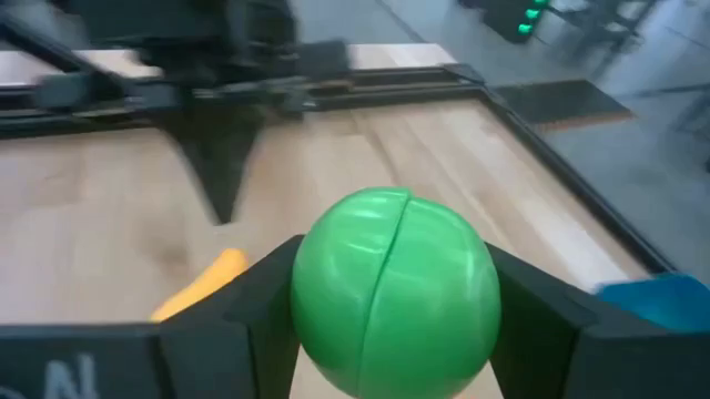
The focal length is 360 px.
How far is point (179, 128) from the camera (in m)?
0.208
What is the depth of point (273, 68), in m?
0.216
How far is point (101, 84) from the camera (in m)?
0.208
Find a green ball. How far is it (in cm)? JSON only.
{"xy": [395, 295], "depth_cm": 6.8}
